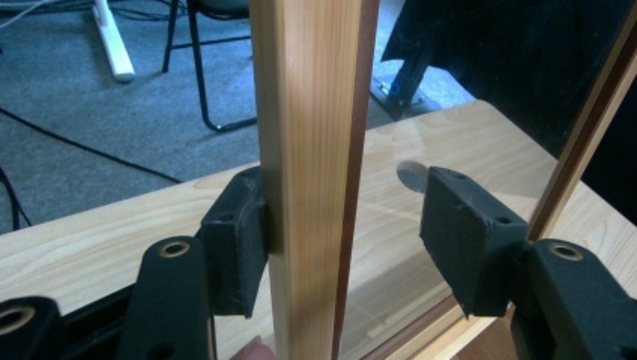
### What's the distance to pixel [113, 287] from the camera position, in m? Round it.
It's roughly 0.24 m from the lens.

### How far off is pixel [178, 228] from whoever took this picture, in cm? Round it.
28 cm, roughly.

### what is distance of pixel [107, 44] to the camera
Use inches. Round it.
49 in or so.

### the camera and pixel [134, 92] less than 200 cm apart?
yes

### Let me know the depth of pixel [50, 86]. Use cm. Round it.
111 cm from the camera.

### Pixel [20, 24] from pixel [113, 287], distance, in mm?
approx 1576 mm

